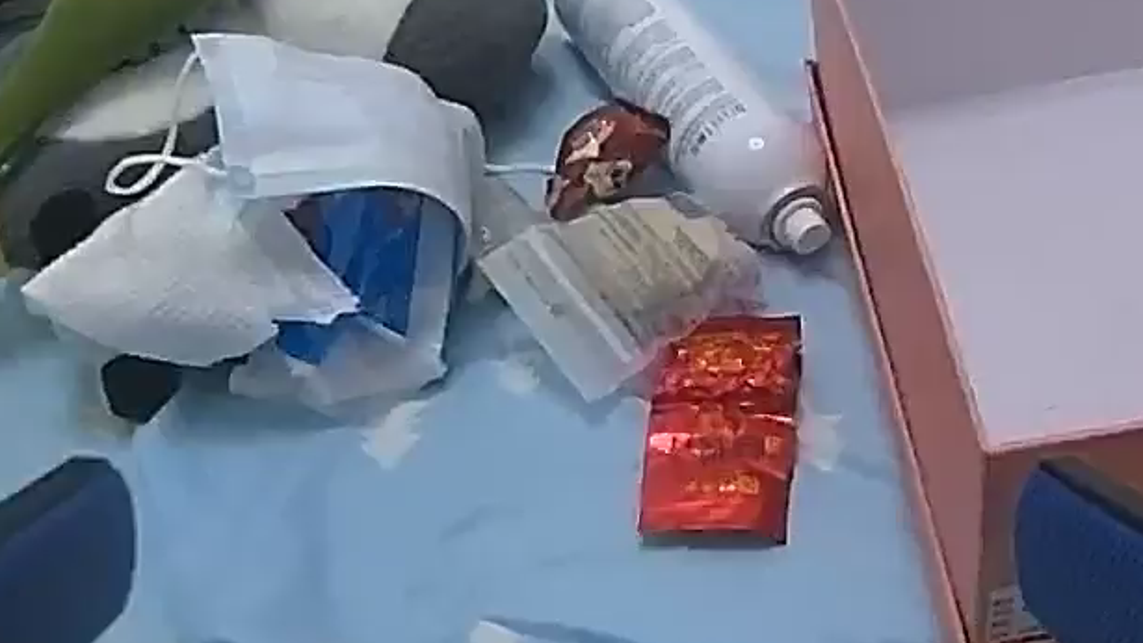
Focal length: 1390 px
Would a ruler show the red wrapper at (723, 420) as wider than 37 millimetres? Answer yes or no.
yes
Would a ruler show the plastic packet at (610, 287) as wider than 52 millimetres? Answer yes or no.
yes
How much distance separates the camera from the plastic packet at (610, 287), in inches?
Around 21.6 inches.
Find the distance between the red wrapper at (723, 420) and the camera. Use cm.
About 50.6 centimetres from the camera.
